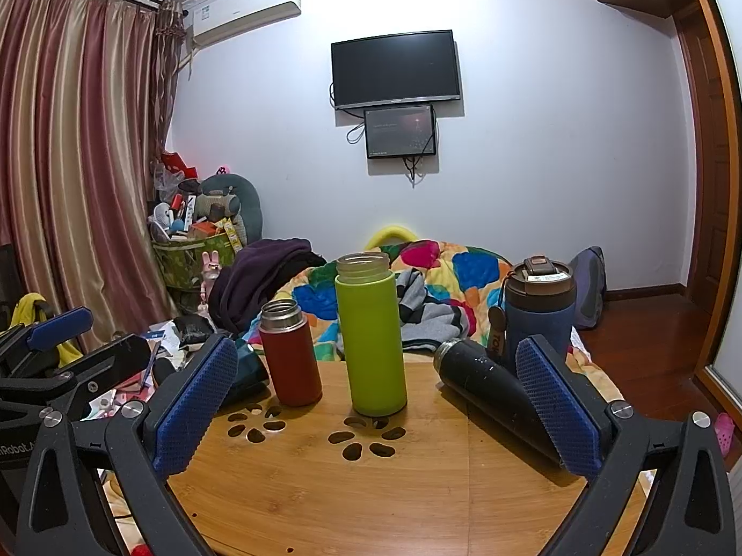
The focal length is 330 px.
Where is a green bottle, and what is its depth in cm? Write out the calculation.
Position in the image: (368, 307)
Edges: (343, 337), (400, 331)
Apparent span = √((400 − 343)² + (337 − 331)²) = 57 px
Real span ≈ 6.0 cm
Distance from the camera = focal length × real span ÷ apparent span = 330 × 6.0 ÷ 57 = 34.7 cm
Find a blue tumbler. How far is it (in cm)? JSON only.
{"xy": [541, 285], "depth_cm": 29.5}
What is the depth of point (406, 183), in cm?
197.1
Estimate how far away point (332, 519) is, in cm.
20.5
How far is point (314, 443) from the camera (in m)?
0.306
